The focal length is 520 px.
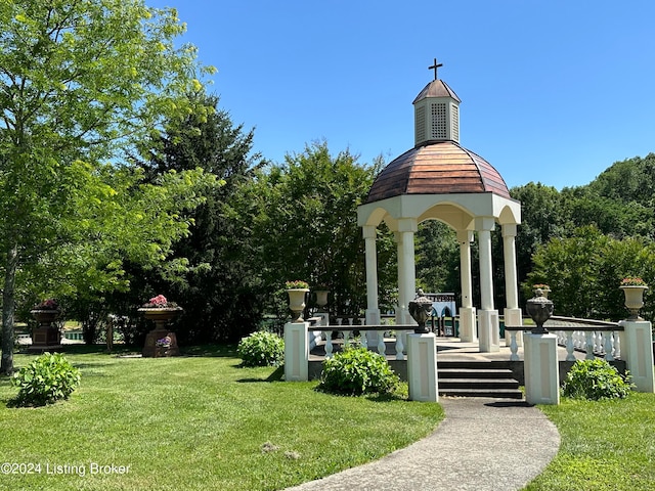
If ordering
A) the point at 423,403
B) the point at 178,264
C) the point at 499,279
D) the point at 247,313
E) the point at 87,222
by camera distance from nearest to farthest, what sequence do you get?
the point at 423,403 < the point at 87,222 < the point at 178,264 < the point at 247,313 < the point at 499,279

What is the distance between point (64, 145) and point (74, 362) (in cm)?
739

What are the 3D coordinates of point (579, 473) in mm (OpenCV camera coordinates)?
(2603, 2350, 5402)

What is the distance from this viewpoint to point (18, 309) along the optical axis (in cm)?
2356

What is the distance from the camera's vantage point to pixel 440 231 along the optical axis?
58.0m

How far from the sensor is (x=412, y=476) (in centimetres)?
538

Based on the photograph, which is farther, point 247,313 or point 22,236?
point 247,313

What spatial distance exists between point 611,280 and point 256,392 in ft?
59.3

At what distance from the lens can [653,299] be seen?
20812 mm

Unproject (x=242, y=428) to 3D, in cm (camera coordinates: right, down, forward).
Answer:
(-119, 254, 728)

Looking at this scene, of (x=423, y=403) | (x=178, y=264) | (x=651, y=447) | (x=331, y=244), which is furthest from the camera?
(x=331, y=244)

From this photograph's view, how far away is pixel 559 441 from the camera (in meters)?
6.70

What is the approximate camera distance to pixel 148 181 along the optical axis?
24.3 meters

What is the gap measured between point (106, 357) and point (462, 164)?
14.0 metres

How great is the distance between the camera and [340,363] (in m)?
10.0

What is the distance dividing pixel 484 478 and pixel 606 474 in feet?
4.18

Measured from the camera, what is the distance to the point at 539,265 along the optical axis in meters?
24.6

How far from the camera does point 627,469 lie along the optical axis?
5535mm

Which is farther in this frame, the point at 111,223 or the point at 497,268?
the point at 497,268

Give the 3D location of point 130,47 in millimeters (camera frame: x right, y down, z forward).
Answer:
(-4568, -4592, 12141)

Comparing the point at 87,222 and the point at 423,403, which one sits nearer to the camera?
the point at 423,403

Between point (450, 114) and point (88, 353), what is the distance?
16.6 meters

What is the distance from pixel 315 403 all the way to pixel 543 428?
140 inches
